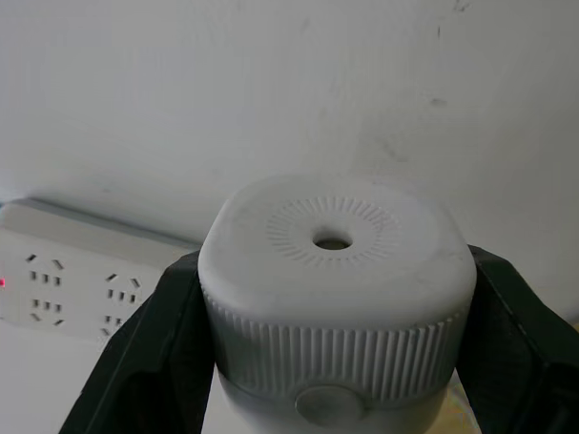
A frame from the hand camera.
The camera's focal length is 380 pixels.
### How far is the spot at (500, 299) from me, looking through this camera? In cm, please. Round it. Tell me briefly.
Depth: 7 cm.

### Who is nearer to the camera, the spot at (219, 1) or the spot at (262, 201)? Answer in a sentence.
The spot at (262, 201) sits closer.

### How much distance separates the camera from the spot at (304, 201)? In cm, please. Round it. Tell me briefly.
9 cm or so.

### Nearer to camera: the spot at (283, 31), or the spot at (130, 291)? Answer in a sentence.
The closer one is the spot at (283, 31).

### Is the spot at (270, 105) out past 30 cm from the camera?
no

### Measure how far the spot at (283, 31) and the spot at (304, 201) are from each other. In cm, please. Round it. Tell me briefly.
8 cm or so.

